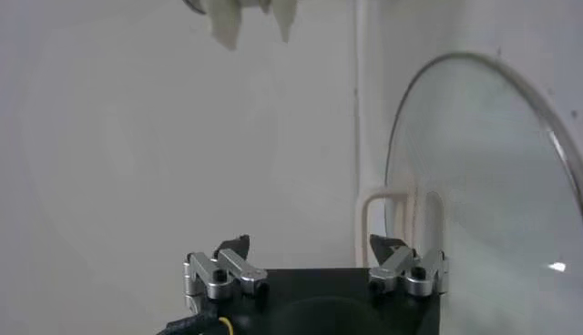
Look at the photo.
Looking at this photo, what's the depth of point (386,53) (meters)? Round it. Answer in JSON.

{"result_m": 0.39}

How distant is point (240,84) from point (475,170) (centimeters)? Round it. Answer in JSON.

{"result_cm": 48}

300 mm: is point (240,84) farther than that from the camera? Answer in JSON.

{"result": true}

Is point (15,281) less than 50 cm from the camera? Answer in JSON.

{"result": false}

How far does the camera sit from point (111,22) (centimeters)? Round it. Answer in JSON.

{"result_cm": 57}

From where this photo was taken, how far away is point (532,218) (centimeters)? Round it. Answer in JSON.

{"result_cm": 15}

